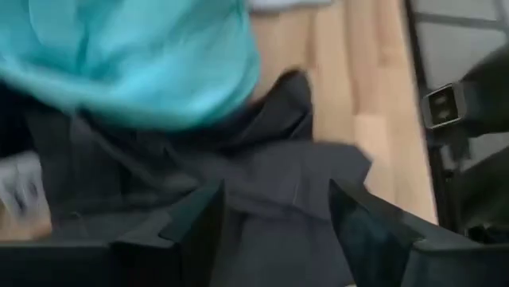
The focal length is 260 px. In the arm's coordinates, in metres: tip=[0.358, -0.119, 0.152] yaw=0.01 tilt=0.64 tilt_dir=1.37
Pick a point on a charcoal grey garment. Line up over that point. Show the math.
Charcoal grey garment: at (270, 171)
Going straight down, the gripper lands at: (248, 204)
Gap right in the image ≈ 0.019 m
Gap up in the image ≈ 0.028 m
Image right, in the arm's axes = (cos(yaw), sin(yaw)) = (cos(0.01), sin(0.01)) = (1.000, 0.010)
Image up, in the arm's axes = (-sin(yaw), cos(yaw)) = (-0.010, 1.000)
Move = gap right × image right + gap up × image up = 0.019 × (1.000, 0.010) + 0.028 × (-0.010, 1.000) = (0.019, 0.028) m
New position = tip + move = (0.358, -0.119) + (0.019, 0.028) = (0.377, -0.091) m
Distance to move = √(0.019² + 0.028²) = 0.034 m
Already lined up (within 0.02 m)? 0.034 ≥ 0.02, so no
